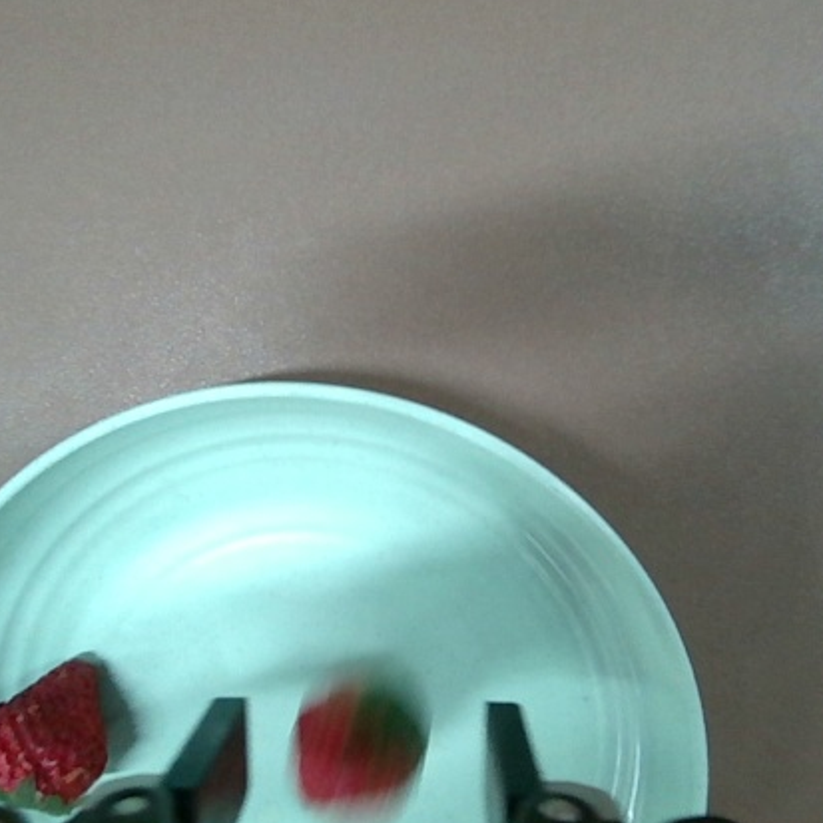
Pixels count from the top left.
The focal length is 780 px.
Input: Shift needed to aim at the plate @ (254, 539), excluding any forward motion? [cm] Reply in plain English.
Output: About 3.0cm to the left and 4.3cm up.
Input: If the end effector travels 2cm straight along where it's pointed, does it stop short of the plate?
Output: yes
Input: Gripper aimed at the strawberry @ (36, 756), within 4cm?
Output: no
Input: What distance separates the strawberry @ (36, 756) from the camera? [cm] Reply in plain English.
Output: About 18.4cm from the camera.
